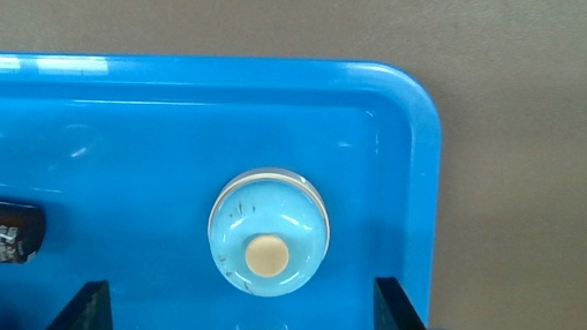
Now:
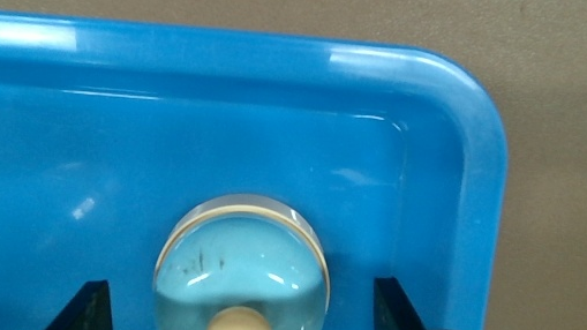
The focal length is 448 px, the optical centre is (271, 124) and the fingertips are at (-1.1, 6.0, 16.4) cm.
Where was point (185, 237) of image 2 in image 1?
[229, 195]
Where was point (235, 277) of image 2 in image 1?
[263, 218]
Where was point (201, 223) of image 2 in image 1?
[239, 185]
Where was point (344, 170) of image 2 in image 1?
[334, 145]
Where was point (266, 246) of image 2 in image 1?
[284, 199]
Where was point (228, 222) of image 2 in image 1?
[258, 184]
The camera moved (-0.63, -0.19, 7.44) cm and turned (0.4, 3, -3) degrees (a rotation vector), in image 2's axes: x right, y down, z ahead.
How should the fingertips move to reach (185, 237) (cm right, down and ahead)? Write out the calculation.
Match in image 1: (229, 195)
Lens distortion: small
Corrected for the turn = (229, 195) rotated by (-0.4, -3, 3) degrees = (201, 196)
Shift in y = 196 - 237 = -41 px
Pixels from centre = 196 - 124 = 72 px
Depth = (focal length * move down - pixels from centre * move ahead) / shift = (448 * (-0.19) - 72 * 7.44) / (-41) = (-85.12 - 535.68) / (-41) = -620.8 / (-41) = 15.1 cm
Right of the camera = (x - centre x) * depth / focal length = (185 - 271) * 15.1 / 448 = -2.9 cm
Down from the camera = (y - centre y) * depth / focal length = (237 - 124) * 15.1 / 448 = 3.8 cm
Offset = (right, down, depth) - fingertips = (-2.9, 3.8, 15.1) - (-1.1, 6.0, 16.4) = (-1.8, -2.2, -1.3) cm
If I closed now, would that point be between the fingertips? no
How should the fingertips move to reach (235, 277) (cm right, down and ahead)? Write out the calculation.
Match in image 1: (263, 218)
Lens distortion: small
Corrected for the turn = (263, 218) rotated by (-0.4, -3, 3) degrees = (234, 220)
Shift in y = 220 - 277 = -57 px
Pixels from centre = 220 - 124 = 96 px
Depth = (focal length * move down - pixels from centre * move ahead) / shift = (448 * (-0.19) - 96 * 7.44) / (-57) = (-85.12 - 714.24) / (-57) = -799.36 / (-57) = 14.0 cm
Right of the camera = (x - centre x) * depth / focal length = (235 - 271) * 14.0 / 448 = -1.1 cm
Down from the camera = (y - centre y) * depth / focal length = (277 - 124) * 14.0 / 448 = 4.8 cm
Offset = (right, down, depth) - fingertips = (-1.1, 4.8, 14.0) - (-1.1, 6.0, 16.4) = (0.0, -1.2, -2.4) cm
If I closed now, would that point be between the fingertips? maybe
